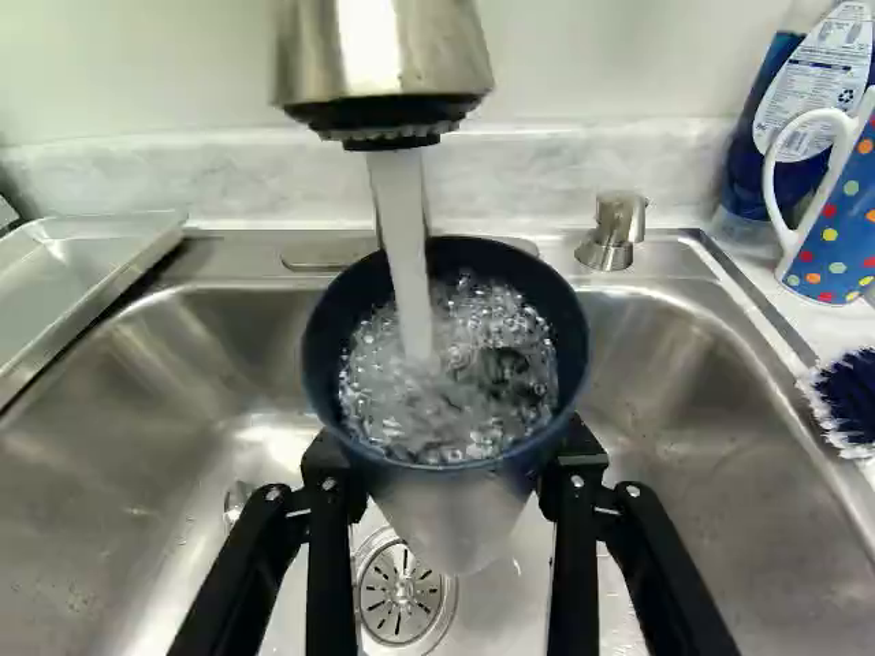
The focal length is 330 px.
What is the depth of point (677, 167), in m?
0.33
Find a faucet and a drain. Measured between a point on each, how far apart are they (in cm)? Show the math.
Faucet: pixel (606, 252), depth ~ 30.4 cm
Drain: pixel (405, 602), depth ~ 31.8 cm
Gap in the image plane ~ 38.8 cm
Depth gap = 31.8 - 30.4 = 1.4 cm
Straight-line distance = sqrt(gap in the image plane**2 + depth gap**2) = sqrt(38.8**2 + 1.4**2) = 38.8 cm
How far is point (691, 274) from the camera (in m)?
0.30
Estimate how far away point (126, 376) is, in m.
0.30
